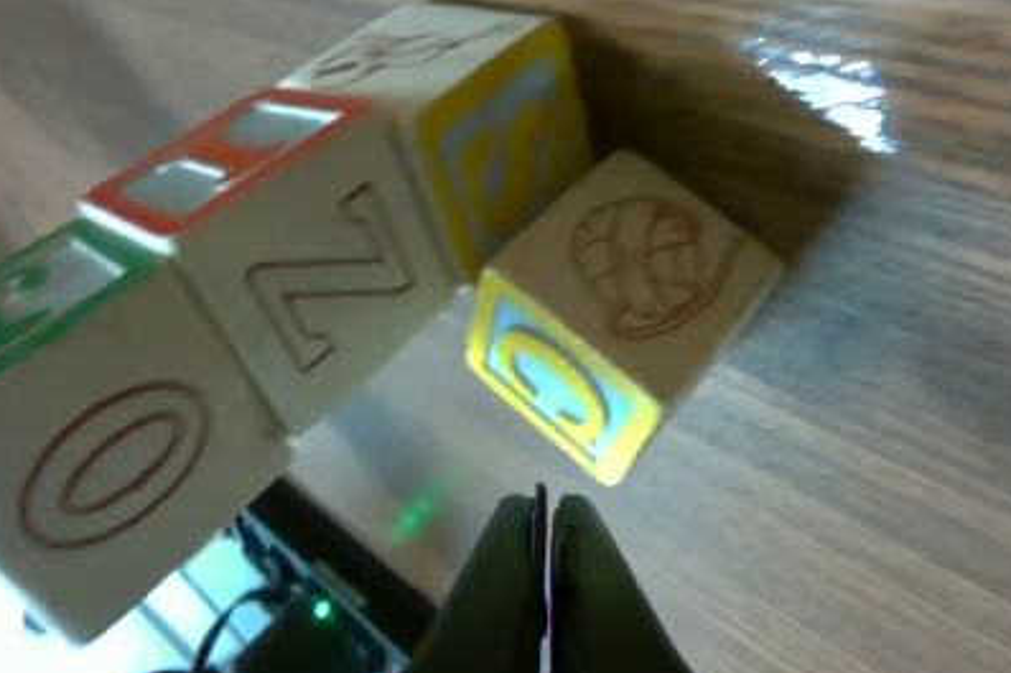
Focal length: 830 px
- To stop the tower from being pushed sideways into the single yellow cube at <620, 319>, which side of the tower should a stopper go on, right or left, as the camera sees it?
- right
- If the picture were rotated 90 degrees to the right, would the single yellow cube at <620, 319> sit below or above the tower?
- below
